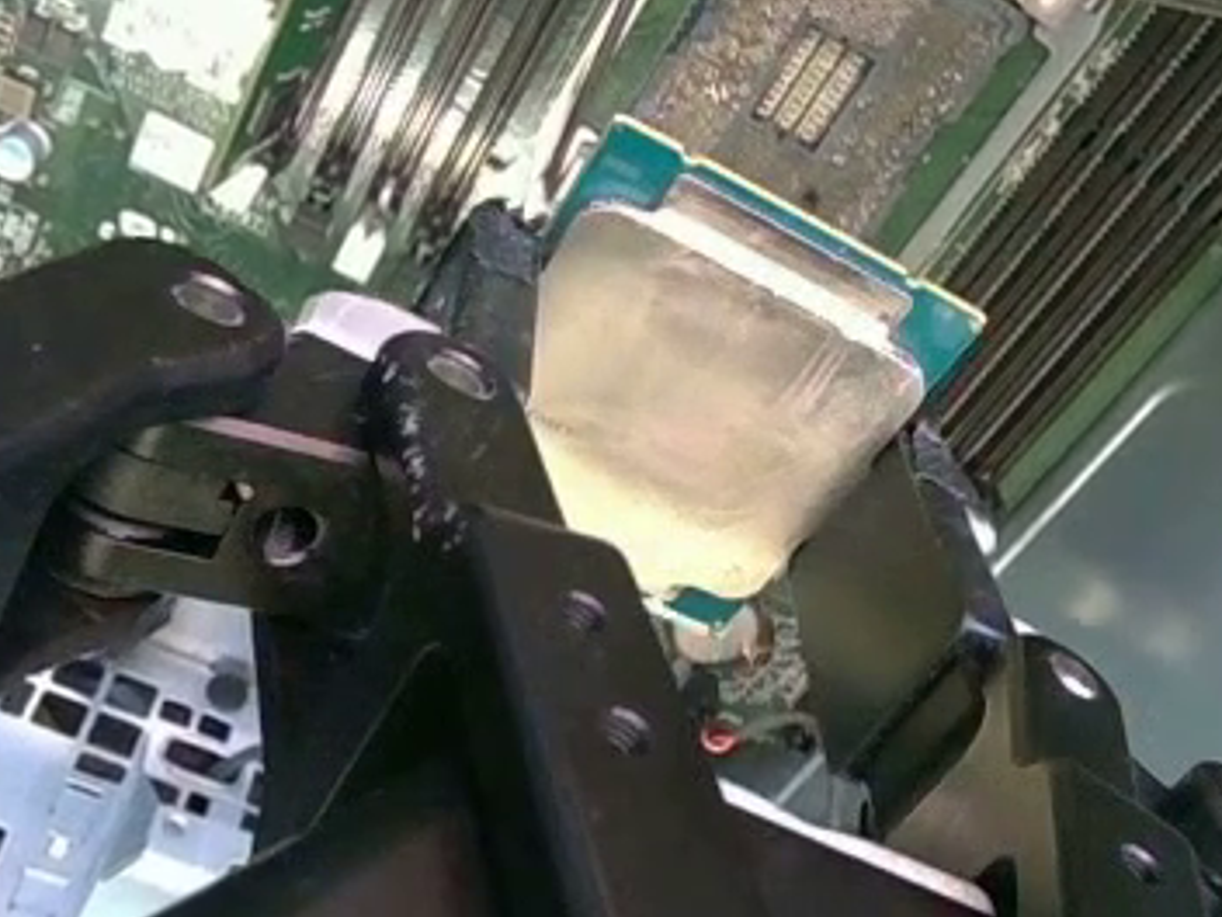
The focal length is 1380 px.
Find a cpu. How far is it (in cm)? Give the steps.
Pixel: (713, 390)
Endpoints: (535, 289), (856, 477)
Size in the image = √((856 − 535)² + (477 − 289)²) = 372 px
Real size ≈ 4.1 cm
Depth = focal length × real size / size in the image = 1380 × 4.1 / 372 = 15.2 cm
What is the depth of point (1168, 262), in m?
0.258
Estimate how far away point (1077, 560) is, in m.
0.273
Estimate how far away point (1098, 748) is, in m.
0.110
